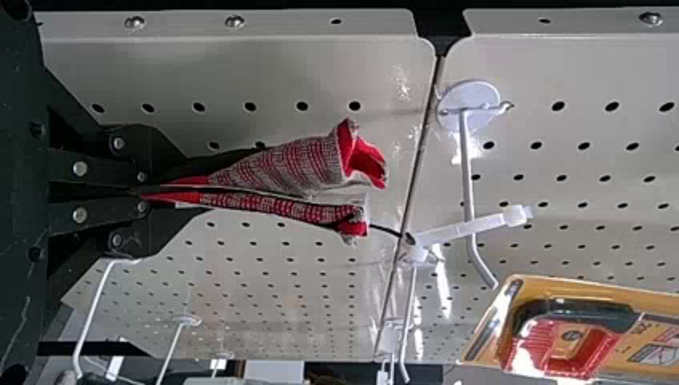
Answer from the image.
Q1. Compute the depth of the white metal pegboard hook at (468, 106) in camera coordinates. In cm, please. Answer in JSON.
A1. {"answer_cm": 18.9}

